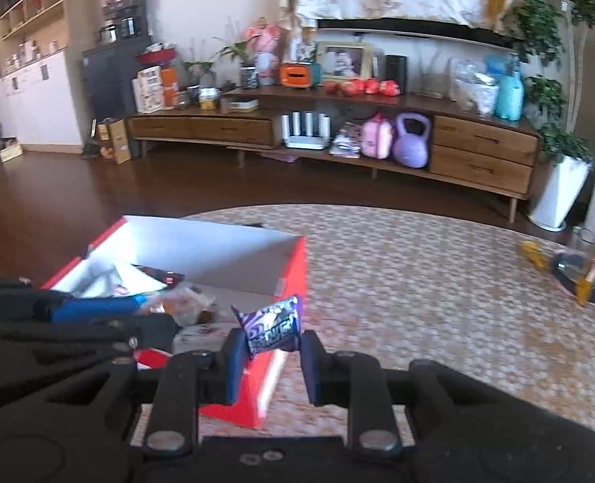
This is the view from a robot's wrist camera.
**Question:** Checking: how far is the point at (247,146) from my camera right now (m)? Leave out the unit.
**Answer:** 2.02

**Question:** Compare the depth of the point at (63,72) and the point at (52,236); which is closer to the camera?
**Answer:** point at (52,236)

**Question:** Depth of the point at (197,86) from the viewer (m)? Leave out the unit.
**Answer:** 2.21

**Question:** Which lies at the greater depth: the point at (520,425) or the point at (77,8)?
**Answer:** point at (77,8)

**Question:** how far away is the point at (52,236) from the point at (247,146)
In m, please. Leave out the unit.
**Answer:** 1.23

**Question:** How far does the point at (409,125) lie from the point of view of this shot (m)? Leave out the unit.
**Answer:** 1.64

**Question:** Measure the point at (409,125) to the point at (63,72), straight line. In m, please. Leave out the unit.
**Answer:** 2.73

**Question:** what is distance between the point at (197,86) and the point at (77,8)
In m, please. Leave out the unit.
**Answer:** 1.44

